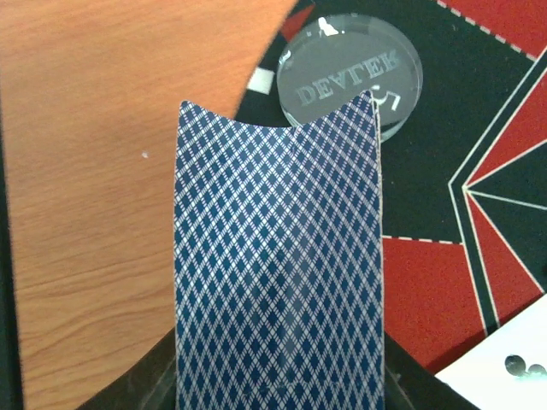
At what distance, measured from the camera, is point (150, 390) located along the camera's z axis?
0.055m

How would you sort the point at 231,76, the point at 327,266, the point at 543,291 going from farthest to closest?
the point at 231,76, the point at 543,291, the point at 327,266

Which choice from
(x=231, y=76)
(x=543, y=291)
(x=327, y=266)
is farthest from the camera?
(x=231, y=76)

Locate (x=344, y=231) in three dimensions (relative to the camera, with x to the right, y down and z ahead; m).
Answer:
(0.016, 0.006, 0.073)

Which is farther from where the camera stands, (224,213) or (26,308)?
(26,308)

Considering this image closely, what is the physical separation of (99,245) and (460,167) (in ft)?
0.510

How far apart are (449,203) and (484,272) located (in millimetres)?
29

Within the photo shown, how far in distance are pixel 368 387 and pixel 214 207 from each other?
48 millimetres

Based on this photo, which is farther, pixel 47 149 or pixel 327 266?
pixel 47 149

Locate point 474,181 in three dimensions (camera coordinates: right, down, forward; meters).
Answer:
(0.082, -0.010, 0.133)

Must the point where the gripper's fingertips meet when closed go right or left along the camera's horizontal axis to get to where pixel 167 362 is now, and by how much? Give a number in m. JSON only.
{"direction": "left", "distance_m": 0.021}

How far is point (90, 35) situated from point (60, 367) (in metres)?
0.159

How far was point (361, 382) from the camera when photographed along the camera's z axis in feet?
0.184

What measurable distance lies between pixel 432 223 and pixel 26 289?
0.173 m

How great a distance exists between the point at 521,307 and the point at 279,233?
4.13 inches

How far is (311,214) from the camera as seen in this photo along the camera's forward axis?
78 mm

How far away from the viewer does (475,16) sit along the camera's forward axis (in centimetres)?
15.0

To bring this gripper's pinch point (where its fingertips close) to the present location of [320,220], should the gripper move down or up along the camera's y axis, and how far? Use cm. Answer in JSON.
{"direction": "up", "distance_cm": 3.1}

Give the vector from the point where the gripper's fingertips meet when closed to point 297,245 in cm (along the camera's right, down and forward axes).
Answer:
(0.5, -2.6, -1.9)

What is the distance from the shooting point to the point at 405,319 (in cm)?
12.4

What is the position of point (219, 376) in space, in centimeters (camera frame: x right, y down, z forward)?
(-1.0, 3.2, 6.2)

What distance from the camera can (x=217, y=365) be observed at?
0.063 meters

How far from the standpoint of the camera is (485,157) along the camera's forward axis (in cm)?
13.5

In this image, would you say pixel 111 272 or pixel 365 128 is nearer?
pixel 365 128

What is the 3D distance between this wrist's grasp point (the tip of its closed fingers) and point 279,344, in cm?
2.7

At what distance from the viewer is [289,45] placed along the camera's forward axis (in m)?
0.147

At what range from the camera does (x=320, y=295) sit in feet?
0.232
